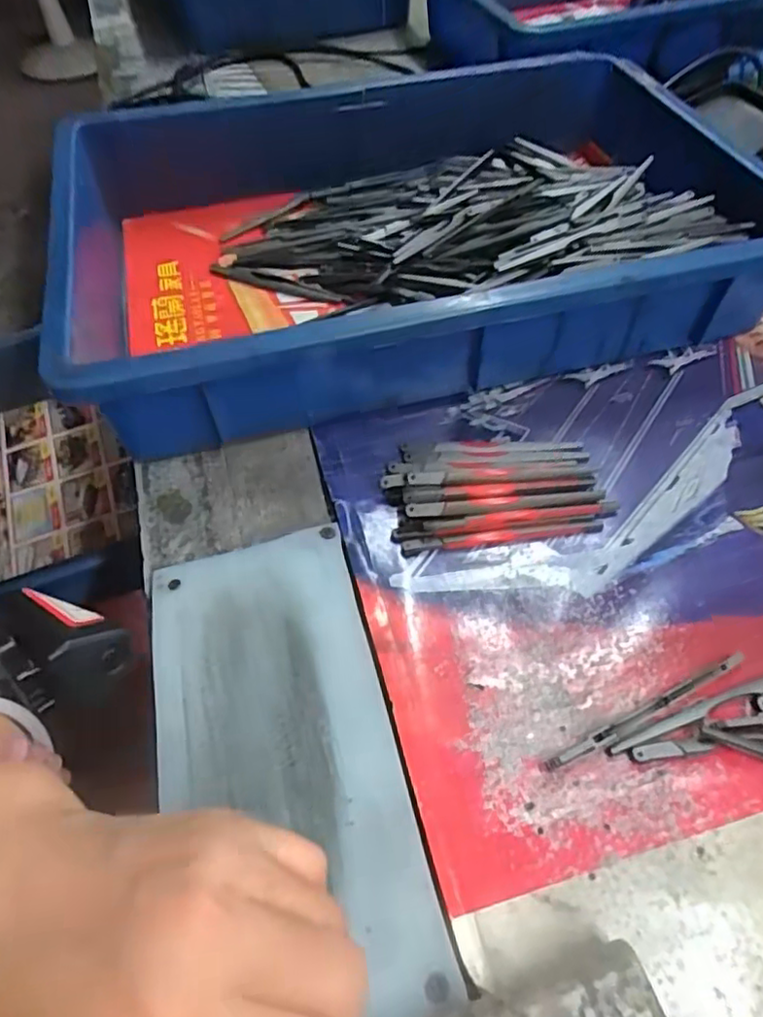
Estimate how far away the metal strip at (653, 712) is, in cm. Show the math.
Opposite edges: (547, 771), (741, 658)
Physical span ≈ 9.5 cm
Span in pixels = √((741 - 547)² + (771 - 658)²) = 225 px
Focal length ≈ 630 px
Depth = focal length × physical span / span in pixels = 630 × 9.5 / 225 = 26.6 cm
